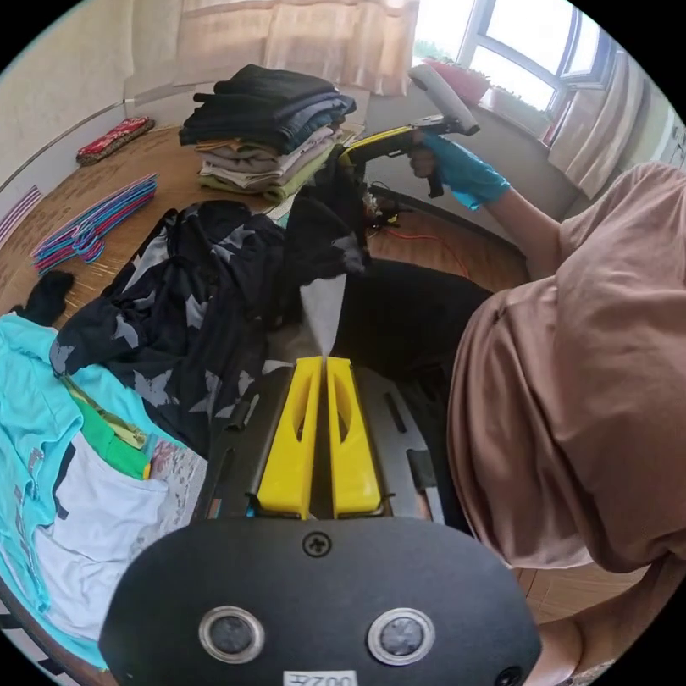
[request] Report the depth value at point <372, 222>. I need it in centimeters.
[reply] 150.1
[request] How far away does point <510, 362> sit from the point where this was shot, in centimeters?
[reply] 25.3
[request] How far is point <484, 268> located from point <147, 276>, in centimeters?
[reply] 192.5
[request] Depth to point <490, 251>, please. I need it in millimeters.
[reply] 1708
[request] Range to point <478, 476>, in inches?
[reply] 8.5
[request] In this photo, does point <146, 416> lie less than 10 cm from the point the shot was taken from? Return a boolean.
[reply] false
